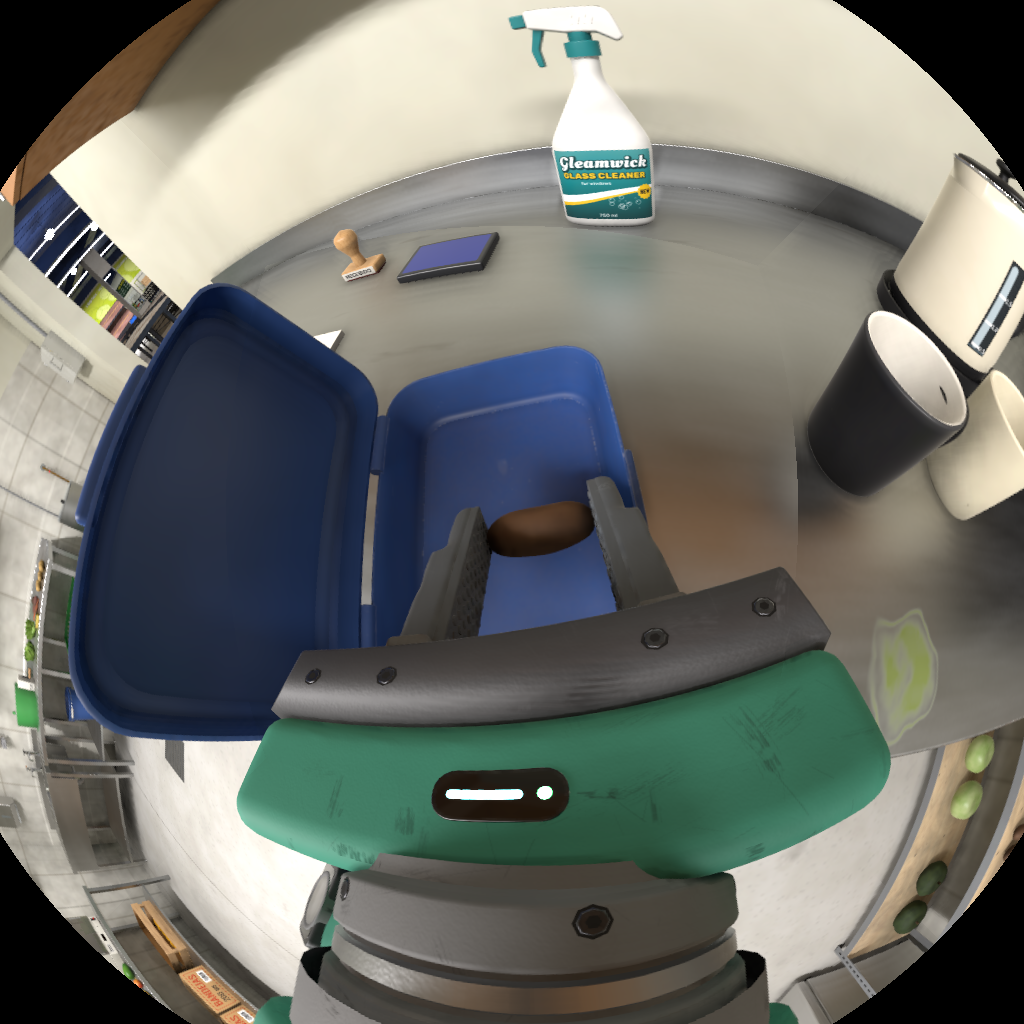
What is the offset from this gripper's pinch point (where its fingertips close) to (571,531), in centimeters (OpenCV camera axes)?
(1.2, 0.7, -1.4)

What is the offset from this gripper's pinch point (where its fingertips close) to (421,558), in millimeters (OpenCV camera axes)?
(-67, 28, 69)

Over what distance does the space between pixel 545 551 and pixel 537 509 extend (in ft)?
0.06

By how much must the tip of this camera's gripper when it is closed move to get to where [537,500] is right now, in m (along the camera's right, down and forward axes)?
(0.004, -0.007, 0.064)

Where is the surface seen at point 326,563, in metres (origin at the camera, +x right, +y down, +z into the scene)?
(-0.105, 0.029, 0.187)

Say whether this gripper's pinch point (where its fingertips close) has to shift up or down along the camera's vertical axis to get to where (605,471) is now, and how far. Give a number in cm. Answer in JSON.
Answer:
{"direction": "up", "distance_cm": 2.4}

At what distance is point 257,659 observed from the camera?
0.14m

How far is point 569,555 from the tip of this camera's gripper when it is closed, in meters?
0.06

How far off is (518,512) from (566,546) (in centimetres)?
2.4

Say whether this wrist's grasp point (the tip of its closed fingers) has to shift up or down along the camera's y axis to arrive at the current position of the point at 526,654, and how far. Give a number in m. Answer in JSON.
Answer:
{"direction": "down", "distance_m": 0.024}

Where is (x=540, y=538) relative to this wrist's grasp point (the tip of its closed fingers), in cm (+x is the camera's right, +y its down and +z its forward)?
(0.0, 1.0, -1.4)

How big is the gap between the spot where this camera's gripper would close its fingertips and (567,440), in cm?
9.0

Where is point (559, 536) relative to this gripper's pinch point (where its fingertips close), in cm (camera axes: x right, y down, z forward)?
(0.7, 0.9, -1.4)

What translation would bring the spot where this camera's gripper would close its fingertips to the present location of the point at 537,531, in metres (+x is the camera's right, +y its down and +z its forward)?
(-0.001, 0.007, -0.015)

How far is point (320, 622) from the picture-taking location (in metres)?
0.17

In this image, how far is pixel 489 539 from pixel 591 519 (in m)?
0.04

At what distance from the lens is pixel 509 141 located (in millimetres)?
333

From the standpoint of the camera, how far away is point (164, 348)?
9.6cm

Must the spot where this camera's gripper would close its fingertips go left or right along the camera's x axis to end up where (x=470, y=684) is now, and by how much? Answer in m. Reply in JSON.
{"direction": "left", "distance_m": 0.018}

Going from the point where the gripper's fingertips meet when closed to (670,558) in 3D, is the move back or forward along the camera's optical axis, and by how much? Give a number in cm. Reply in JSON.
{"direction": "forward", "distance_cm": 3.6}
